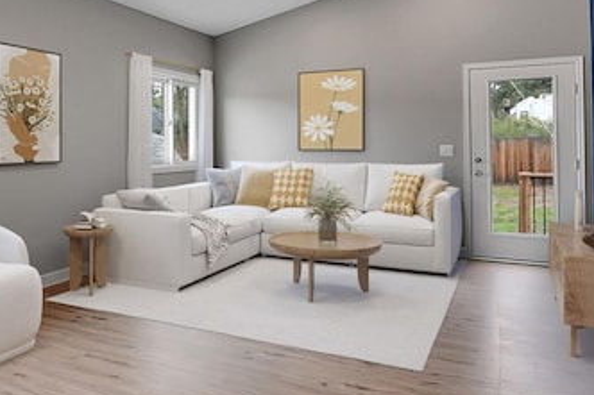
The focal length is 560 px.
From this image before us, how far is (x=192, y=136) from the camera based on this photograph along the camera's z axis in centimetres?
689

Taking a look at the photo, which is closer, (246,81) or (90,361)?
(90,361)

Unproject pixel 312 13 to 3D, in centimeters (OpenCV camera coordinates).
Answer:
(16, -220, 661)

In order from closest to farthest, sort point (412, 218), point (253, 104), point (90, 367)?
point (90, 367), point (412, 218), point (253, 104)

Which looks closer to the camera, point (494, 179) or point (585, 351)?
point (585, 351)

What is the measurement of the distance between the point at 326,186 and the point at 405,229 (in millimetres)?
1187

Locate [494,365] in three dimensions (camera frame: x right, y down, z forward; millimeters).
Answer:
(1015, 876, 3329)

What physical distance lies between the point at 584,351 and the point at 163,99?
4609 millimetres

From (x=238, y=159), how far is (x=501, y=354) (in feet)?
14.2

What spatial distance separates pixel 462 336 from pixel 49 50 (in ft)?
12.5

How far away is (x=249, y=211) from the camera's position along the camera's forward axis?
5.91 meters

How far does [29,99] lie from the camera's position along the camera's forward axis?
4.26 meters

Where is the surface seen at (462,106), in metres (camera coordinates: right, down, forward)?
(1.67, -0.97, 6.13)

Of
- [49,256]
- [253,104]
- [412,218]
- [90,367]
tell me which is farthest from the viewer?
[253,104]

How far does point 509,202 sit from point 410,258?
1.38 metres

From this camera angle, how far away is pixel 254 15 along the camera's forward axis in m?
6.63

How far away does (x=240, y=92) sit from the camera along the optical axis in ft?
23.3

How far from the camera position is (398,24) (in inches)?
247

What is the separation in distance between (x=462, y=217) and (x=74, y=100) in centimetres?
403

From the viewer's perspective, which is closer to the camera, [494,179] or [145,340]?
[145,340]

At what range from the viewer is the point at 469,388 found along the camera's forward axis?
9.86 feet

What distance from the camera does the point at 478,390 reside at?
9.81 ft

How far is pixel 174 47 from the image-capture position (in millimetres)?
6297
